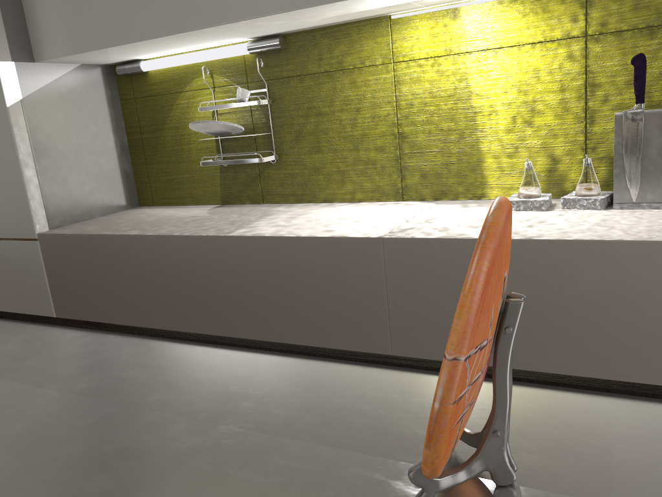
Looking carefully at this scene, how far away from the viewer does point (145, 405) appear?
21.5 inches

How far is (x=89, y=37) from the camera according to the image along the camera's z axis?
175cm

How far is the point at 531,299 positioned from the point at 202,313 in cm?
91

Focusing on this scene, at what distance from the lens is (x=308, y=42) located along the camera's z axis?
5.87 feet

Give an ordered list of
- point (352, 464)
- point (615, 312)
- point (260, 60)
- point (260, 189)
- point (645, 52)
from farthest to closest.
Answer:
1. point (260, 189)
2. point (260, 60)
3. point (645, 52)
4. point (615, 312)
5. point (352, 464)

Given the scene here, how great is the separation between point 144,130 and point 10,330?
151cm

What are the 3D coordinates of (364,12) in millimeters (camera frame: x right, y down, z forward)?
(91, -644, 1566)

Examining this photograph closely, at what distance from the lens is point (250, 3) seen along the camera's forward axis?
1.48 m

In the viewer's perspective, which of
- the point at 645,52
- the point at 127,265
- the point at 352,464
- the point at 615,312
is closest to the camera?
the point at 352,464

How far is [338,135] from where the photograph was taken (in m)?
1.82

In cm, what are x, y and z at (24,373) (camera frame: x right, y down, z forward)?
(-35, 14, 65)

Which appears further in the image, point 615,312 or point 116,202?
point 116,202

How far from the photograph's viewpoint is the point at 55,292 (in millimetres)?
1938

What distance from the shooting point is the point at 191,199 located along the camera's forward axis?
85.4 inches

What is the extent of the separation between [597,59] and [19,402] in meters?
1.46

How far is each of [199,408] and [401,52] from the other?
1.38 metres

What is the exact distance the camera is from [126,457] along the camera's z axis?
1.52 feet

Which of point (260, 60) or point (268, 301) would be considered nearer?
point (268, 301)

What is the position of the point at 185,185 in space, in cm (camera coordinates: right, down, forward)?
(-55, -24, 216)

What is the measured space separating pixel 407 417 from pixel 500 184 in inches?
50.1

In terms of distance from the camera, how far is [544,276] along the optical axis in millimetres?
1189

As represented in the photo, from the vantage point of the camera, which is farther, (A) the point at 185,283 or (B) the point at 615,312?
(A) the point at 185,283

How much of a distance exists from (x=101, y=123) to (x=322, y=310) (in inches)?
48.6
